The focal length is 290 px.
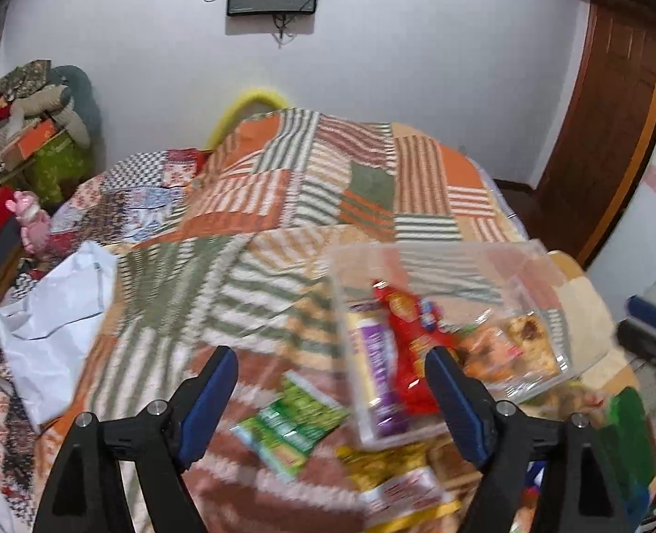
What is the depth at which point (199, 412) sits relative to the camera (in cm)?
7.3

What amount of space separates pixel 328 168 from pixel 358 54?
1.068m

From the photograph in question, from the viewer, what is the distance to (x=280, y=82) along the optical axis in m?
1.166

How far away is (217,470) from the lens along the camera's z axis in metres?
0.163

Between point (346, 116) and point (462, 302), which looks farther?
point (346, 116)

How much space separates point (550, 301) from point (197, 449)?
1.287 ft

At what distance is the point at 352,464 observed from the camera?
0.540 feet

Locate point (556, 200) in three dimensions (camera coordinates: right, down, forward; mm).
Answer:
(1718, -515, 1601)

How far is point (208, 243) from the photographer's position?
285mm

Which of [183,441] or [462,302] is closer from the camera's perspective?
[183,441]

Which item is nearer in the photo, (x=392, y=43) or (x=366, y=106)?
(x=392, y=43)

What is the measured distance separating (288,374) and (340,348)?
0.192 feet

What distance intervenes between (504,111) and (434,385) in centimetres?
203.2

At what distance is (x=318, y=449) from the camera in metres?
0.183

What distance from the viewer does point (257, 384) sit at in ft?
0.689

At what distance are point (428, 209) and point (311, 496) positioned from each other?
52.5 cm

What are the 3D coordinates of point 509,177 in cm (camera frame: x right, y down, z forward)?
(142.2, -71.3, 184.7)

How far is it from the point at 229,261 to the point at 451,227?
16.06 inches

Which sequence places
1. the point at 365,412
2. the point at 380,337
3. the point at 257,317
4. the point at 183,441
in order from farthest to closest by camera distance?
the point at 257,317
the point at 380,337
the point at 365,412
the point at 183,441

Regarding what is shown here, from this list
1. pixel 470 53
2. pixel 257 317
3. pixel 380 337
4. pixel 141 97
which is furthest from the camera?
pixel 470 53

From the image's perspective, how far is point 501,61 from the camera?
113.9 centimetres

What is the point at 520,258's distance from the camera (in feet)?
0.895

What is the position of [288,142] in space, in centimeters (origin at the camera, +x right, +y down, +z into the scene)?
(-8.0, -24.8, 53.0)
